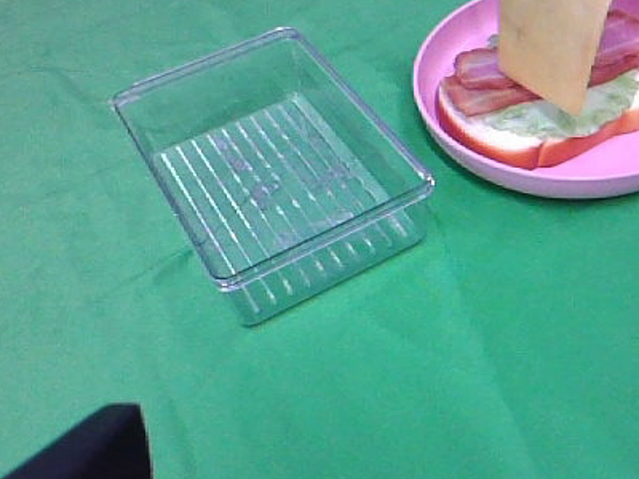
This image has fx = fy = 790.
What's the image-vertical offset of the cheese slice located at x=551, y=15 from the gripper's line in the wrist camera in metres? In the tool frame, the cheese slice located at x=551, y=15's up/down displacement from the approach line is 0.037 meters up.
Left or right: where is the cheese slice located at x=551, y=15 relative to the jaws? In this image, the cheese slice located at x=551, y=15 sits on the gripper's right.
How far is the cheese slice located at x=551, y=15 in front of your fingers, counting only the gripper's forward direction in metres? Along the tool axis, the cheese slice located at x=551, y=15 sits beyond the tool tip by 0.355 meters.
